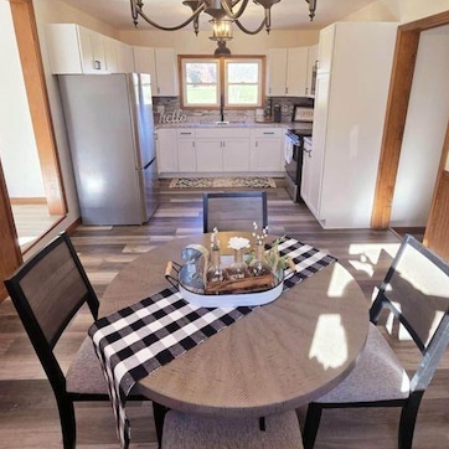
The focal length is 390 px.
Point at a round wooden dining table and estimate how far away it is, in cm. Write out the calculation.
Pixel: (253, 342)
Edges: (99, 313), (362, 345)
Span in the image = sqrt((362 - 99)^2 + (345 - 313)^2) = 265 px
Physical span ≈ 85.7 cm
Depth = focal length * physical span / span in the image = 390 * 85.7 / 265 = 126.1 cm
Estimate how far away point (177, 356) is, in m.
1.226
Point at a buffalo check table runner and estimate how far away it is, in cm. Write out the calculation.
Pixel: (171, 333)
Edges: (104, 375), (310, 246)
Span in the image = sqrt((310 - 104)^2 + (375 - 246)^2) = 243 px
Physical span ≈ 83.5 cm
Depth = focal length * physical span / span in the image = 390 * 83.5 / 243 = 134.0 cm
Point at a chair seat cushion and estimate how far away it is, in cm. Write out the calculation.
Pixel: (372, 375)
Edges: (320, 403), (396, 356)
Span in the image = sqrt((396 - 320)^2 + (403 - 356)^2) = 89 px
Physical span ≈ 33.5 cm
Depth = focal length * physical span / span in the image = 390 * 33.5 / 89 = 146.8 cm
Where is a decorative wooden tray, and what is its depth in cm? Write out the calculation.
Pixel: (227, 290)
Edges: (165, 277), (280, 293)
Span in the image = sqrt((280 - 165)^2 + (293 - 277)^2) = 116 px
Physical span ≈ 44.2 cm
Depth = focal length * physical span / span in the image = 390 * 44.2 / 116 = 148.6 cm
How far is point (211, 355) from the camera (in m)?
1.232
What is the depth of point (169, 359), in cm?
121.6
